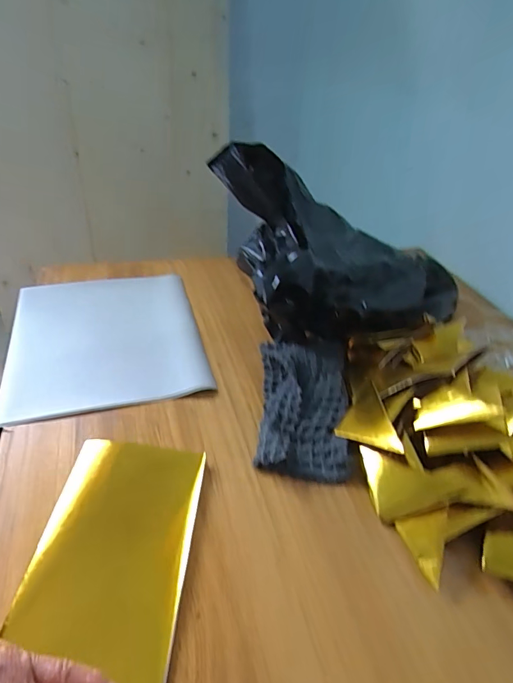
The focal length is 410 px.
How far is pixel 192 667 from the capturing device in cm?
25.4

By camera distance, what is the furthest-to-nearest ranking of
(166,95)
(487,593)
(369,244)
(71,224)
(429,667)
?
(71,224), (166,95), (369,244), (487,593), (429,667)

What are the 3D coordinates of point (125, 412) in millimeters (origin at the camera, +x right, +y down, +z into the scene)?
(-130, 71, 404)

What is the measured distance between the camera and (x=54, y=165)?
0.96 metres

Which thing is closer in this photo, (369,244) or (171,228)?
(369,244)

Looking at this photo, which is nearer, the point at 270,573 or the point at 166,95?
the point at 270,573

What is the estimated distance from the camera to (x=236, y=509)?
33.7 cm

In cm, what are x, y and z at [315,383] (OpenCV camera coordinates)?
(6.4, 4.6, 44.7)

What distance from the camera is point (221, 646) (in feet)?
0.87

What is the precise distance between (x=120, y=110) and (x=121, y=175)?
0.518ft

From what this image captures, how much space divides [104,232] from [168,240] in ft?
0.57

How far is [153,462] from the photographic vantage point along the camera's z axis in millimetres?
347

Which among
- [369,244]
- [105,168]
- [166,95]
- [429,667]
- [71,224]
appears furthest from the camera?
[71,224]

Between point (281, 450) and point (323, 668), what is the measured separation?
15.1 centimetres

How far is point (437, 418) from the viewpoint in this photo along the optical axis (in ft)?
1.21

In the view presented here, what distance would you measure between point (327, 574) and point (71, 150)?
1002 millimetres

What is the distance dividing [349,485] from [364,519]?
0.03 meters

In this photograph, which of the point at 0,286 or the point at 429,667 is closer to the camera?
the point at 429,667

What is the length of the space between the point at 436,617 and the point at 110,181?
1.06 m

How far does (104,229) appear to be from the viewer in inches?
43.96

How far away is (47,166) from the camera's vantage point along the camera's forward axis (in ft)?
3.18

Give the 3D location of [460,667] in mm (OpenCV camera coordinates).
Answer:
(131, 210, 263)

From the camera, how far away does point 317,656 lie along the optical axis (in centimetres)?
26.4
